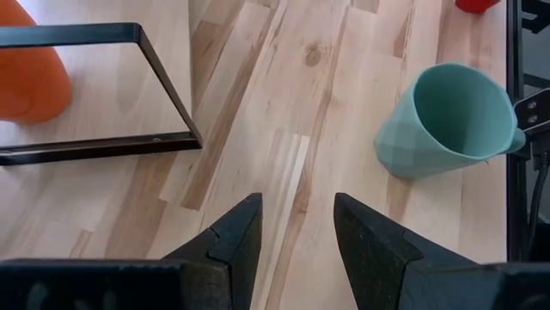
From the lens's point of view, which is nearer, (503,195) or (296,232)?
(296,232)

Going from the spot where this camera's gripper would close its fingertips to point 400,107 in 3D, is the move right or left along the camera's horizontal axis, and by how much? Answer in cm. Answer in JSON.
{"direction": "right", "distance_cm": 10.0}

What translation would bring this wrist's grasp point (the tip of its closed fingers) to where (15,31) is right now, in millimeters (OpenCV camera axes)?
(-128, -76, 15)

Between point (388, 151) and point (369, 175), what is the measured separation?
3.6 centimetres

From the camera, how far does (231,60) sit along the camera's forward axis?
340 millimetres

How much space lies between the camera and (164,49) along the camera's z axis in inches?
11.22

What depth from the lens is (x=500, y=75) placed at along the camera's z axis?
365 millimetres

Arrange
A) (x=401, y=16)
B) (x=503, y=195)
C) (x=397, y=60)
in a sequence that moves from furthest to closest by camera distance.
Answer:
(x=401, y=16), (x=397, y=60), (x=503, y=195)

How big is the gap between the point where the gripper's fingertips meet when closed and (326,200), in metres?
0.189

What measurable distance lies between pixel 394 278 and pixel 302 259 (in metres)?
0.220

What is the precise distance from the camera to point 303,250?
274mm

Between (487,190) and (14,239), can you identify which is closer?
(14,239)

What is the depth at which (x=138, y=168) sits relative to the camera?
0.288 metres

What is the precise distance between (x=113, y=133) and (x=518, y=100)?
467 millimetres

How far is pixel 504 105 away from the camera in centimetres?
23.2

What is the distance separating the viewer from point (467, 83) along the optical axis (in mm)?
249

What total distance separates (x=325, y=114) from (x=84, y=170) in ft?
0.870

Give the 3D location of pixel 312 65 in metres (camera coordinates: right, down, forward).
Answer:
(0.044, -0.115, 0.347)

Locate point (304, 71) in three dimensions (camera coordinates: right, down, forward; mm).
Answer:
(34, -106, 343)

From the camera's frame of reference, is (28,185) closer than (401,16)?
Yes

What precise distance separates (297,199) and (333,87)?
0.477 ft

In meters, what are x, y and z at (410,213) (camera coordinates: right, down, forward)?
(0.142, 0.059, 0.295)

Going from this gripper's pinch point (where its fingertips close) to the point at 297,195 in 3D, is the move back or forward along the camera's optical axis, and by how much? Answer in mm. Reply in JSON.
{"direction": "forward", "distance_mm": 182}

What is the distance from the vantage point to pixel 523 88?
0.356 meters

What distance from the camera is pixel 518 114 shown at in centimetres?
32.2

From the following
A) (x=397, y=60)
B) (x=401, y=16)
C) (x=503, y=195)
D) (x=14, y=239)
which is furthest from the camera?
(x=401, y=16)

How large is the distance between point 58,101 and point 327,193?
26.9cm
